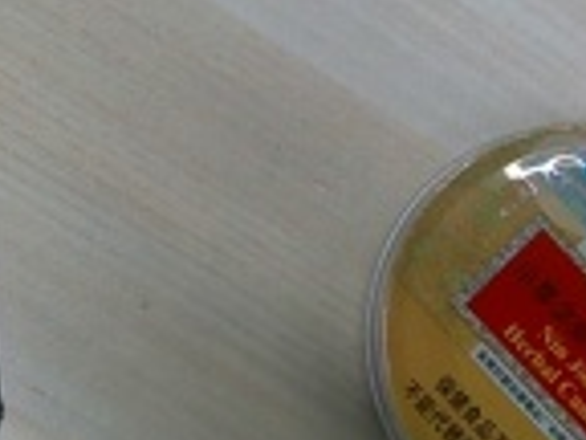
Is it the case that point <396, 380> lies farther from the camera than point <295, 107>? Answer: Nope
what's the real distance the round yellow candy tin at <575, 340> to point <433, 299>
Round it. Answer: ~2 cm
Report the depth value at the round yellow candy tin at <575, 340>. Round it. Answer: ~14 cm
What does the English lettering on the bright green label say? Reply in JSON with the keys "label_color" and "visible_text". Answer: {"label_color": "red, not green", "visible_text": "partly cut off, but it seems to read 'Nin Ji... Herbal Ca...'"}
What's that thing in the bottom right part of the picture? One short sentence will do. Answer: It's a round, gold-coloured tin that seems to hold herbal candy.
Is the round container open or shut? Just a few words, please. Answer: It looks shut.
